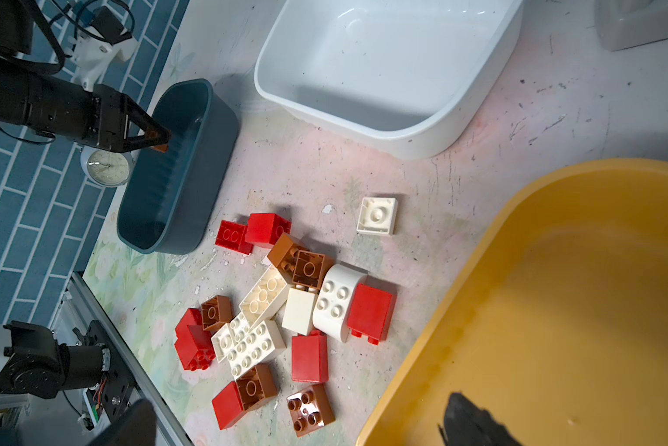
[INFO] camera range to the white tub (inches): 12
[INFO] the table sheet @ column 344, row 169 z distance from camera (inches): 13
[INFO] distance the table sheet to the red brick @ column 309, row 358 (inches): 7
